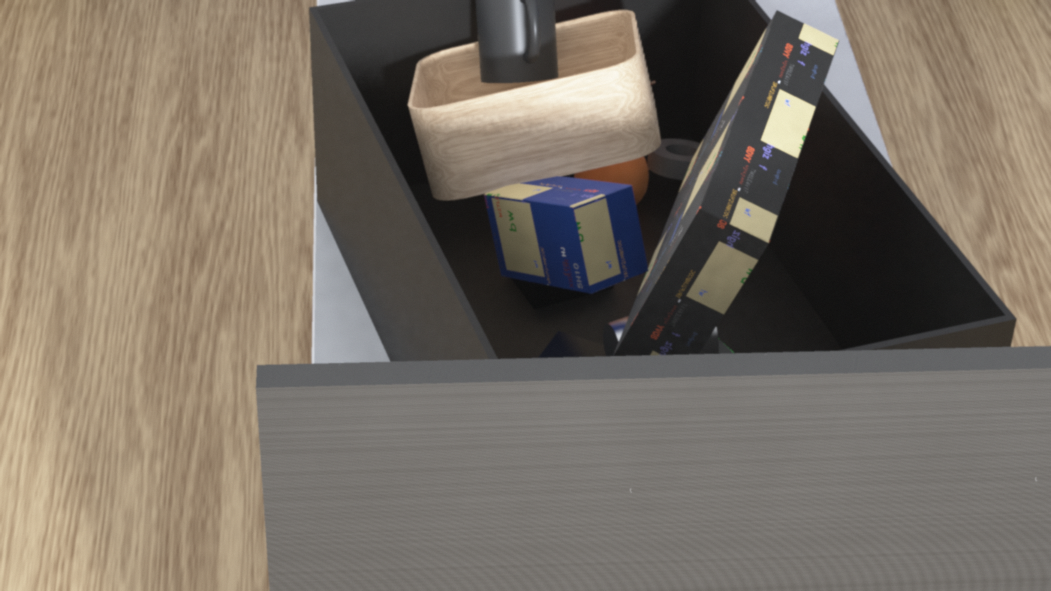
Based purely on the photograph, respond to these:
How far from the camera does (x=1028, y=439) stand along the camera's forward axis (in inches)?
50.63

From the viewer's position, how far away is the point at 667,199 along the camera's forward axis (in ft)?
7.032

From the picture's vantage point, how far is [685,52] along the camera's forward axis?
2.163 metres

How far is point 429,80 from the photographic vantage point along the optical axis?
2.033 m

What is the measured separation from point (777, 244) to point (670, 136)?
21.3cm

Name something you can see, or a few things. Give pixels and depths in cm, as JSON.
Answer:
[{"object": "bin", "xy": [535, 114], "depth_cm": 185.9}]

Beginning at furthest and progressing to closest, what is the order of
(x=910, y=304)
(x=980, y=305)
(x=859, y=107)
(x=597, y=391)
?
(x=859, y=107) > (x=910, y=304) > (x=980, y=305) > (x=597, y=391)

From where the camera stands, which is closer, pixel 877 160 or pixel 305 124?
pixel 877 160

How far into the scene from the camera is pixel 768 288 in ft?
6.678

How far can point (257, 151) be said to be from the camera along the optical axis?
11.127ft

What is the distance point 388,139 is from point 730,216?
1.872ft

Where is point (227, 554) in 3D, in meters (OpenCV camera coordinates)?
(-0.371, 0.323, 2.704)

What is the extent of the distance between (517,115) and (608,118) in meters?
0.078

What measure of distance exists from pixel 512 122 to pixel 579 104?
59 millimetres

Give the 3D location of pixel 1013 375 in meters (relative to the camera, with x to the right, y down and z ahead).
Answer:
(0.282, 0.046, 1.253)

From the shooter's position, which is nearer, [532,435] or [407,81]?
[532,435]

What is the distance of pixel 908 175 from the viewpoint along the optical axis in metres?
3.386

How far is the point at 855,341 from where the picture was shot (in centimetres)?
193.8
